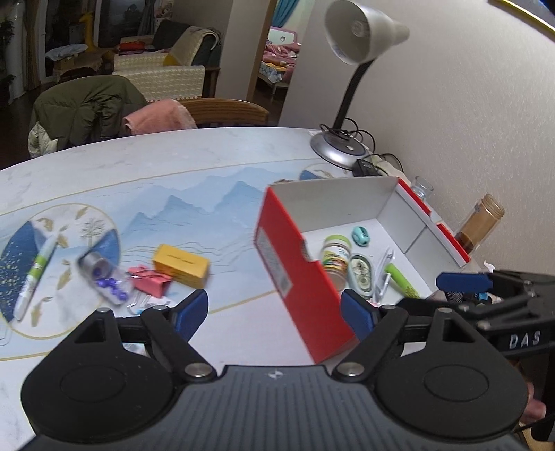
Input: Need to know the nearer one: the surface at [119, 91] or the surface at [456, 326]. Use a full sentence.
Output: Weighing the surface at [119, 91] against the surface at [456, 326] for camera distance, the nearer is the surface at [456, 326].
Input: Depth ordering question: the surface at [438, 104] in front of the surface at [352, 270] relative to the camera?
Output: no
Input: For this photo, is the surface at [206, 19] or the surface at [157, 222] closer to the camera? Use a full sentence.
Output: In this photo, of the surface at [206, 19] and the surface at [157, 222], the one closer to the camera is the surface at [157, 222].
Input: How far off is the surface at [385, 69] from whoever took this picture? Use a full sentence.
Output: Looking through the camera, the surface at [385, 69] is about 0.692 m away.
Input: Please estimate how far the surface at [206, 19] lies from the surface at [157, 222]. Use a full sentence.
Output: Measured in 3D, the distance from the surface at [206, 19] to the surface at [157, 222] is 2.462 m.
